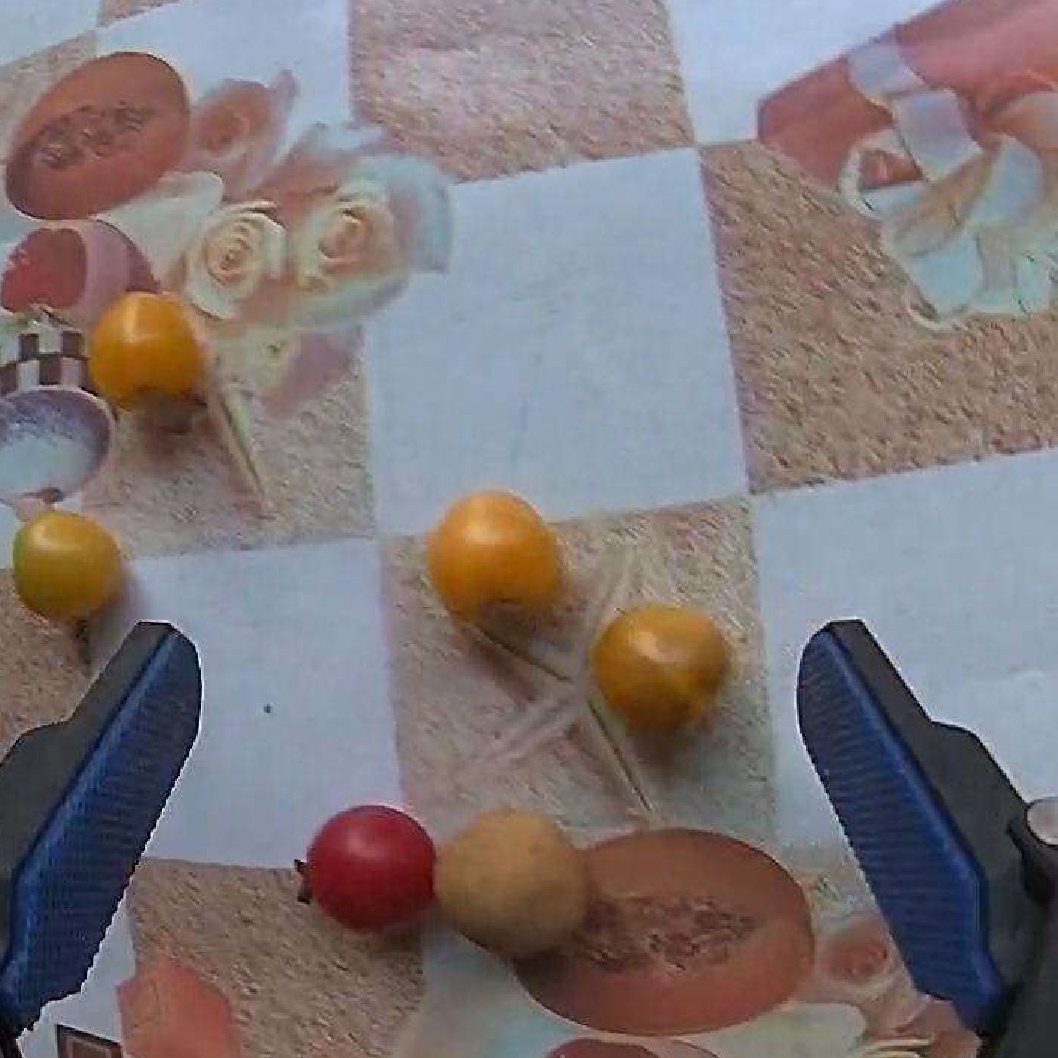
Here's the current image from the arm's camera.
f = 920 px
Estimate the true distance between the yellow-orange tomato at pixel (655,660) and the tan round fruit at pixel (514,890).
4.3 cm
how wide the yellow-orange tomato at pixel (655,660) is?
2.1 cm
